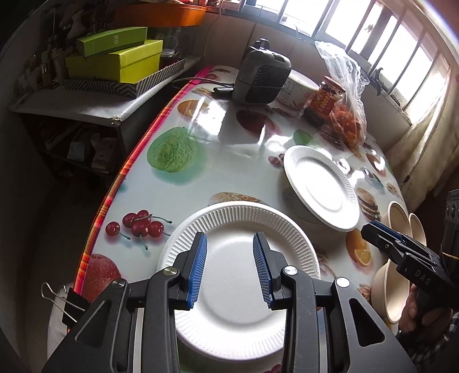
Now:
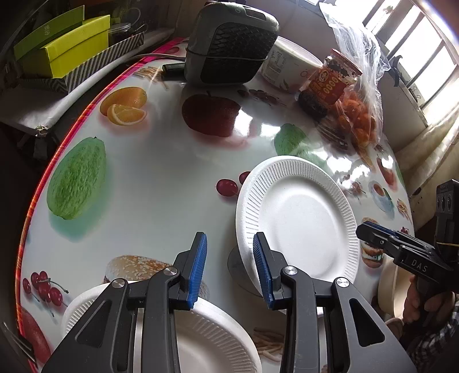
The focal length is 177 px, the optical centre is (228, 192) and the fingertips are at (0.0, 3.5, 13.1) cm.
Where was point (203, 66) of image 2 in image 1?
[248, 91]
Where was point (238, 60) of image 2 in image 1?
[267, 88]
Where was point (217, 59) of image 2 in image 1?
[256, 87]
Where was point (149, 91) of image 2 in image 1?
[210, 104]
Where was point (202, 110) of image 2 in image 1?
[248, 119]
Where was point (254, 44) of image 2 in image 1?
[277, 78]
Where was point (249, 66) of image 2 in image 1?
[273, 92]
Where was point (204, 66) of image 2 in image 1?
[248, 91]
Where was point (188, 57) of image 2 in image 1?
[236, 84]
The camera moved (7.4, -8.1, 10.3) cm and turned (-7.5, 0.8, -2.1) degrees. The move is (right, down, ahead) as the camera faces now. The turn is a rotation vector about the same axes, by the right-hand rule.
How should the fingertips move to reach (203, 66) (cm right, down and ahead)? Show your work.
Match in image 1: (248, 91)
Lens distortion: too large to triangulate
Depth by eye ≈ 17.7 cm
Right of the camera ≈ -3.0 cm
Down from the camera ≈ -15.7 cm
Offset = (right, down, depth) − fingertips = (-3.0, -15.7, 17.7) − (0.0, 3.5, 13.1) = (-3.0, -19.2, 4.6) cm
Between the fingers? no
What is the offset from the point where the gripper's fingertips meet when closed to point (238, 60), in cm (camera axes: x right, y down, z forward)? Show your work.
Match in image 1: (267, 88)
Lens distortion: too large to triangulate
Depth by eye ≈ 18.5 cm
Right of the camera ≈ 1.3 cm
Down from the camera ≈ -17.4 cm
Offset = (right, down, depth) − fingertips = (1.3, -17.4, 18.5) − (0.0, 3.5, 13.1) = (1.3, -20.9, 5.4) cm
Between the fingers? no
